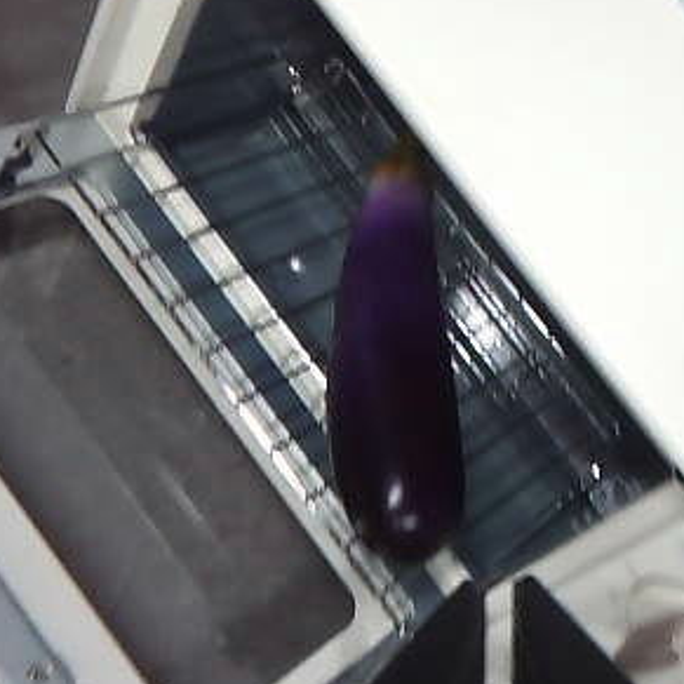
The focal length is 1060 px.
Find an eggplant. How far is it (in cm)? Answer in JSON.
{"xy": [391, 365], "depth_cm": 40.2}
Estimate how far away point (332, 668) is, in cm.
45.5
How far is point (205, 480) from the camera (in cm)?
46.8
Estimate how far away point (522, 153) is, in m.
0.36
